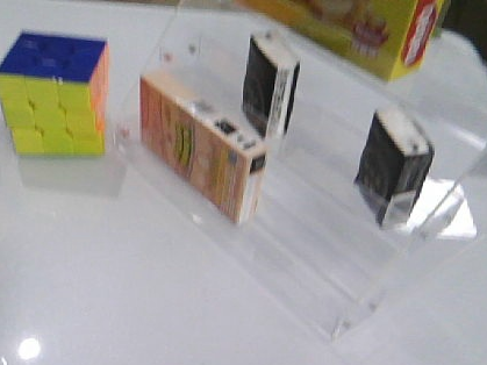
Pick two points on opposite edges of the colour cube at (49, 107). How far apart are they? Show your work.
True span ≈ 11.5 cm
Endpoints: (48, 153), (53, 35)
Span in pixels = √((53 - 48)² + (153 - 35)²) = 118 px
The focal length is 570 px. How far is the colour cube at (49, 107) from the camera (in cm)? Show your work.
Depth = focal length · true span / span in pixels = 570 · 11.5 / 118 = 55.6 cm
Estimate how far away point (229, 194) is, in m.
0.511
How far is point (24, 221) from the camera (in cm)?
52.3
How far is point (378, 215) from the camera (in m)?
0.430
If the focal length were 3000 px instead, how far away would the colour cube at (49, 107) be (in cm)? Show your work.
Depth = focal length · true span / span in pixels = 3000 · 11.5 / 118 = 292.4 cm
